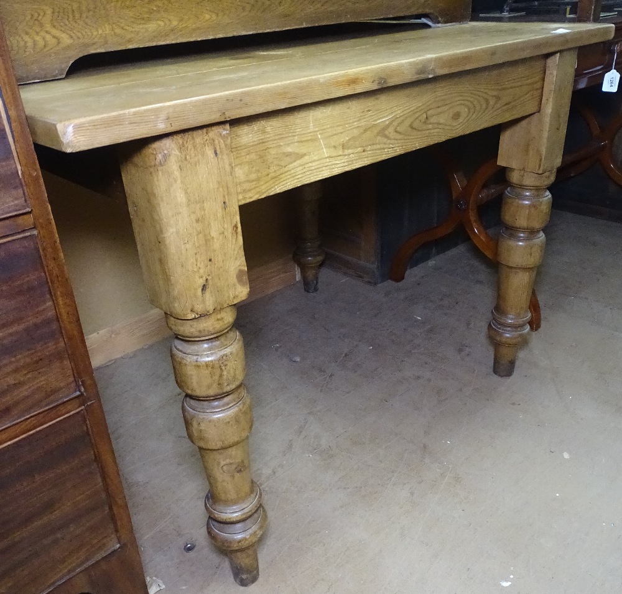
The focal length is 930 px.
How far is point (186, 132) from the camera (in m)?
1.795
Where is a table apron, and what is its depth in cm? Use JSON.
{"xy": [376, 125], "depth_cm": 210.6}
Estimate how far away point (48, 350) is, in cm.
185.8
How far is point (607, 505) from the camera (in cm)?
250.8
